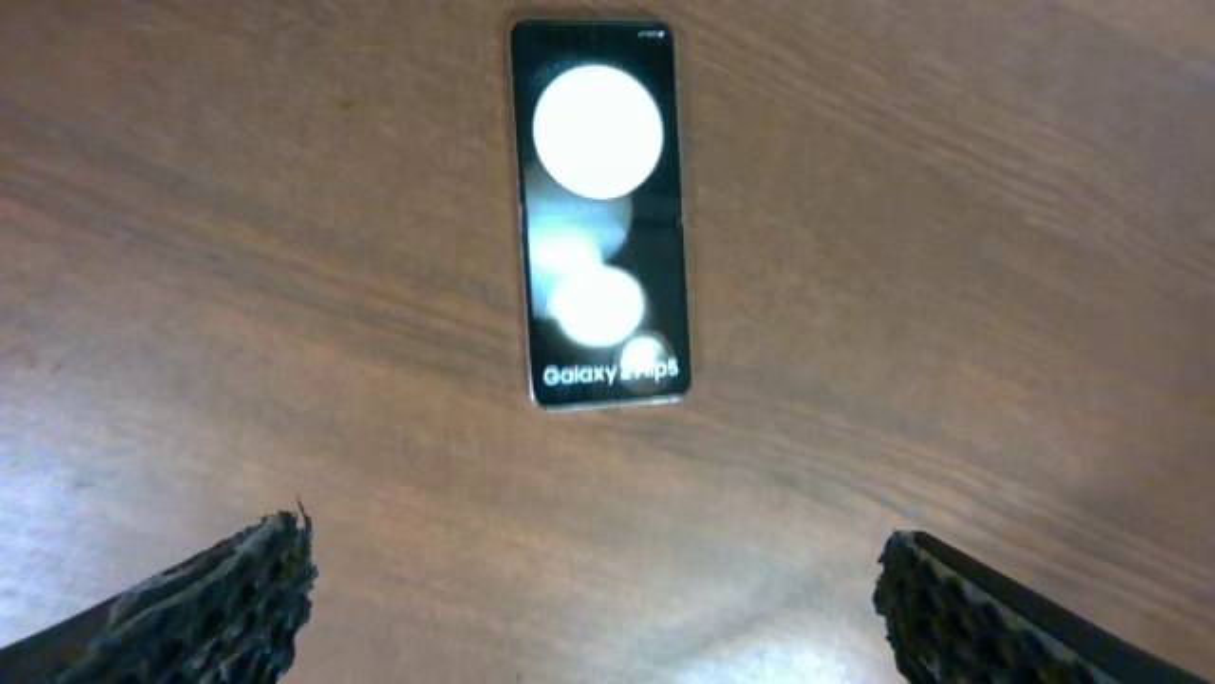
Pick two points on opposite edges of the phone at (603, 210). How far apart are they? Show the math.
Physical span ≈ 7.1 cm
Edges: (522, 215), (681, 206)
Span in pixels = √((681 - 522)² + (215 - 206)²) = 159 px
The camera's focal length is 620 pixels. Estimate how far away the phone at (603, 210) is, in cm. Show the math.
Depth = focal length · physical span / span in pixels = 620 · 7.1 / 159 = 27.7 cm
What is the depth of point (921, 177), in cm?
29.7
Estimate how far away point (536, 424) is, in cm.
27.1
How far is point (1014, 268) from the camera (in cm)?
30.7
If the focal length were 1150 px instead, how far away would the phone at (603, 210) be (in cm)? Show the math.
Depth = focal length · physical span / span in pixels = 1150 · 7.1 / 159 = 51.4 cm
